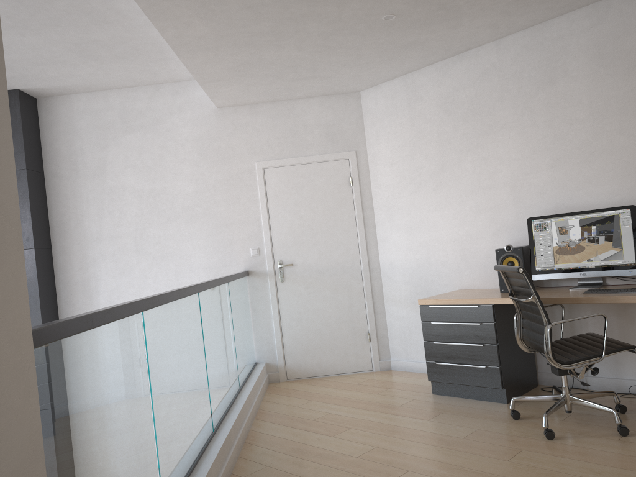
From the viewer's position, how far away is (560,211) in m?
4.05

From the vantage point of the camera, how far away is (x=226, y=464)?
3064 mm

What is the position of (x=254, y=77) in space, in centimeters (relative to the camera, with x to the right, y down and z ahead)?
(-52, -133, 456)

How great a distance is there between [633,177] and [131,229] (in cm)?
427

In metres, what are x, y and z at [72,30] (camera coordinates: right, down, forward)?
(-1.77, -1.51, 3.99)

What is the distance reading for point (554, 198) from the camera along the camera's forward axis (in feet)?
13.4

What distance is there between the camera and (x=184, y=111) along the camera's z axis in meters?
5.36

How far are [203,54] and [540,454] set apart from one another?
3336 mm

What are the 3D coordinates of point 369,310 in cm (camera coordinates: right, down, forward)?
(49, 69, 529)

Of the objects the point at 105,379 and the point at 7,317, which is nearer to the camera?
the point at 7,317

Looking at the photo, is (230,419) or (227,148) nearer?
(230,419)

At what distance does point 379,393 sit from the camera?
4.50m

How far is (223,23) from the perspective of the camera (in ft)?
11.4

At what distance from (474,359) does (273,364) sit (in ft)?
6.81

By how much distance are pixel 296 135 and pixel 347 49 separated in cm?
133

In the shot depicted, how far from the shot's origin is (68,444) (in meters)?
1.56

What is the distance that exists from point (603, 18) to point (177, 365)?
11.7 ft

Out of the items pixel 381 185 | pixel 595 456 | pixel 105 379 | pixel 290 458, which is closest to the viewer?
pixel 105 379

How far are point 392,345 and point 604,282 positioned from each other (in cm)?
203

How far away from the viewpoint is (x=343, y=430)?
3695 mm

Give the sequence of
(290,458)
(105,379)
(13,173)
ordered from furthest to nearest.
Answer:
(290,458)
(105,379)
(13,173)

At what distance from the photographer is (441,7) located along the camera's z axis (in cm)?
359

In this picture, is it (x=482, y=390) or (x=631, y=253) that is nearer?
(x=631, y=253)
